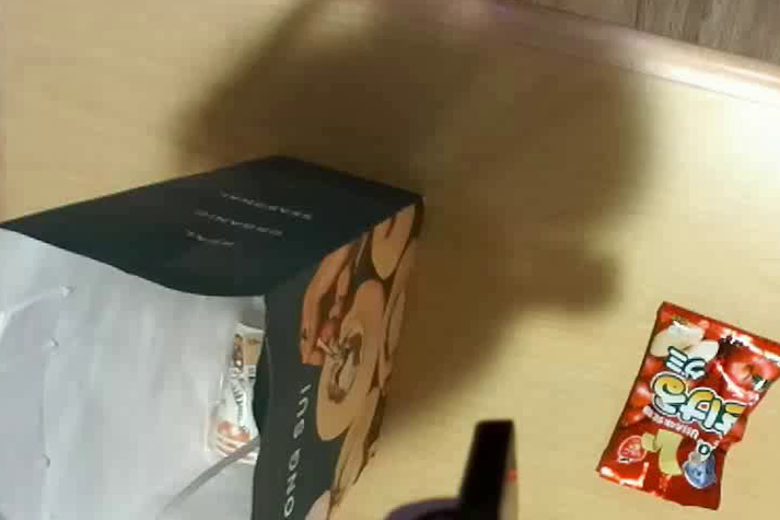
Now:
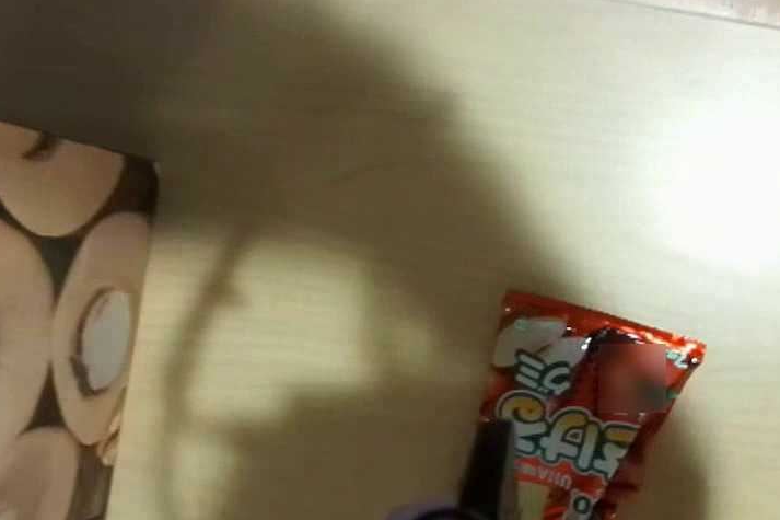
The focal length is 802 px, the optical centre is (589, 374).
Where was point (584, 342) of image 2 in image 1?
[716, 345]
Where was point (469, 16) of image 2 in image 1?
[656, 109]
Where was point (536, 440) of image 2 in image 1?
[677, 406]
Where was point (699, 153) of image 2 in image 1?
out of view
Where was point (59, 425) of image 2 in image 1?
[377, 385]
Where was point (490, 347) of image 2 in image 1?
[650, 342]
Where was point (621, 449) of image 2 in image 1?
[734, 417]
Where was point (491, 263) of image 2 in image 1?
[655, 283]
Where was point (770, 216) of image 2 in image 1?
out of view
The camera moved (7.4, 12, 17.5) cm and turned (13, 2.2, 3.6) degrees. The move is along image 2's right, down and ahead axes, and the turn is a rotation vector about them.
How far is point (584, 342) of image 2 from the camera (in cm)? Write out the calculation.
Match in image 1: (716, 345)
Lens distortion: small
With the camera's turn undone = (716, 345) rotated by (-13, -2.2, -3.6) degrees = (690, 521)
Disparity in y = 521 - 342 = 179 px
Pixels from centre = 521 - 374 = 147 px
Depth = (focal length * move down - pixels from centre * move ahead) / disparity = (802 * 12 - 147 * 17.5) / 179 = (9624 - 2572.5) / 179 = 7051.5 / 179 = 39.4 cm
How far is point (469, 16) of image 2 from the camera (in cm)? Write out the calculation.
Match in image 1: (656, 109)
Lens distortion: small
With the camera's turn undone = (656, 109) rotated by (-13, -2.2, -3.6) degrees = (612, 298)
Disparity in y = 298 - 16 = 282 px
Pixels from centre = 298 - 374 = -76 px
Depth = (focal length * move down - pixels from centre * move ahead) / disparity = (802 * 12 - (-76) * 17.5) / 282 = (9624 - (-1330)) / 282 = 10954 / 282 = 38.8 cm
